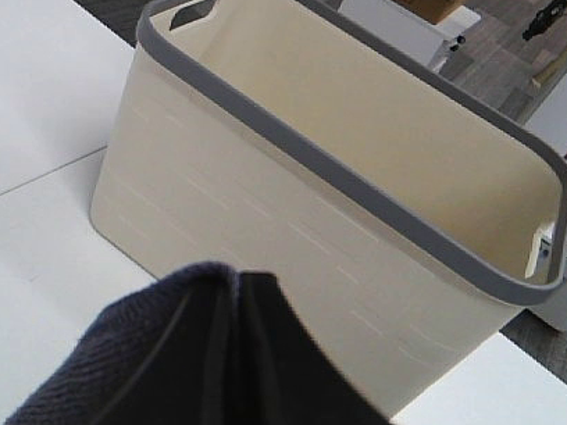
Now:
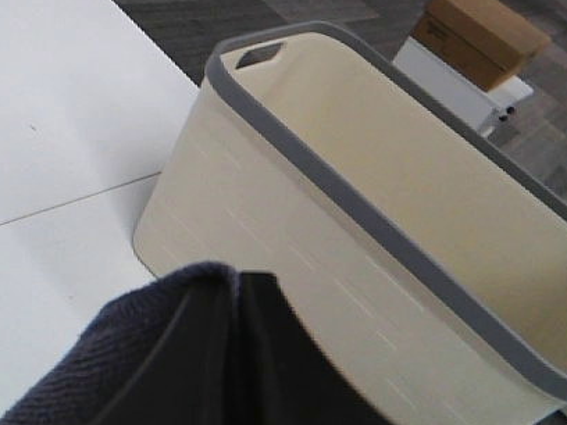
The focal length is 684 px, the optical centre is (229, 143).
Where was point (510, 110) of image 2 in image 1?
[460, 39]
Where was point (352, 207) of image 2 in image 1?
[297, 150]
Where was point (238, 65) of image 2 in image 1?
[171, 26]
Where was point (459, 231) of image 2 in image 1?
[412, 161]
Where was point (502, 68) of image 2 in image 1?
out of view
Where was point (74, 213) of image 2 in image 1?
[27, 195]
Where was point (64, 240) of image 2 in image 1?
[21, 224]
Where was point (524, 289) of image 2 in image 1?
[480, 209]
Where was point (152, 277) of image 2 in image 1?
[115, 247]
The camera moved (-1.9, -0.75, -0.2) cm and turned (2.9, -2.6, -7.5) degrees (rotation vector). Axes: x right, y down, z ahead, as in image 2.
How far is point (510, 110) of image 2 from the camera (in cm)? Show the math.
Match in image 1: (460, 39)
Lens distortion: small
With the camera's turn undone = (460, 39) rotated by (-2.9, 2.6, 7.5) degrees = (503, 106)
Shift in x = 503 − 510 = -7 px, too small to triangulate
Estimated depth ≈ 200.1 cm
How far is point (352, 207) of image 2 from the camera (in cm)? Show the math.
Match in image 1: (297, 150)
Lens distortion: small
With the camera's turn undone = (297, 150) rotated by (-2.9, 2.6, 7.5) degrees = (325, 196)
Shift in x = 325 − 352 = -27 px
Pixels from centre = 325 − 229 = 96 px
Depth = (focal length × move right − pixels from centre × move ahead) / shift = (684 × (-1.9) − 96 × (-0.2)) / (-27) = (-1299.6 − (-19.2)) / (-27) = -1280.4 / (-27) = 47.4 cm
